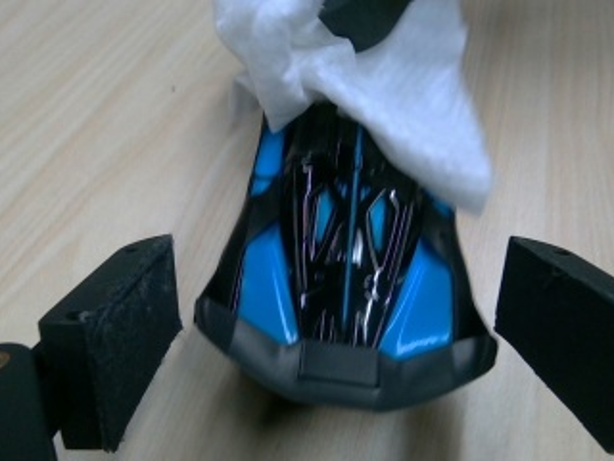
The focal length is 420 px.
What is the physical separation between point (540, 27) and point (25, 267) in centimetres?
25.7

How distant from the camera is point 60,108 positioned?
0.175 m

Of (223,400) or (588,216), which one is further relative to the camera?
(588,216)

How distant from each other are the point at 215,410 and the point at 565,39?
23.5 centimetres

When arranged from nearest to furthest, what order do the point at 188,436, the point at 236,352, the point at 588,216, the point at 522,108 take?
the point at 236,352, the point at 188,436, the point at 588,216, the point at 522,108

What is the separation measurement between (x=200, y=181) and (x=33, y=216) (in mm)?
60

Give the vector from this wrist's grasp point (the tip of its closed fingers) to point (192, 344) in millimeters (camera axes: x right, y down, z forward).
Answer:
(-42, 27, 10)

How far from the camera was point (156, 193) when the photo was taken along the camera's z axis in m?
0.153

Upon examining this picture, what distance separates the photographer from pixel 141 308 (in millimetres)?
76

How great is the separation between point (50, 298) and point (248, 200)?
0.072 metres

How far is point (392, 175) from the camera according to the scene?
116mm

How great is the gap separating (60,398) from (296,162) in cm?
8.2

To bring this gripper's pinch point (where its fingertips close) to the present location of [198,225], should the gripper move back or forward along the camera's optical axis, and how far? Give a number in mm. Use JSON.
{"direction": "forward", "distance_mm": 33}

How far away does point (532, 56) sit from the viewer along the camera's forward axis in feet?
0.667

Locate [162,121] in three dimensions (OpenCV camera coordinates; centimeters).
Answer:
(-6.0, -4.5, 17.2)

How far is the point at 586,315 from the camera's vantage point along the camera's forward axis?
0.071m

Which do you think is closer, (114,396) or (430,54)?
(114,396)

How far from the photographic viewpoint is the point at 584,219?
152 mm

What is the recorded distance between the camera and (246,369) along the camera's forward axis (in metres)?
0.089

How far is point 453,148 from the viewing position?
10.2 cm

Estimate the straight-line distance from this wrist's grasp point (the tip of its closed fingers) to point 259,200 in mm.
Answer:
27

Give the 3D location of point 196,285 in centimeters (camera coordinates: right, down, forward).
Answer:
(-3.6, 1.8, 13.4)

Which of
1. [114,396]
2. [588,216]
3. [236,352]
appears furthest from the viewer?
[588,216]

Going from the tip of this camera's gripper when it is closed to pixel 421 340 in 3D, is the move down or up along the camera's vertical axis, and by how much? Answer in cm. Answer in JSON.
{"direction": "down", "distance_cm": 1.8}

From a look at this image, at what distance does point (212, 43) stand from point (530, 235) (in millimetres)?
165

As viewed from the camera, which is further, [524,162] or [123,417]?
[524,162]

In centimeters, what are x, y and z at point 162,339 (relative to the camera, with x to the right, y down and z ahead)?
(-3.0, 2.2, 8.5)
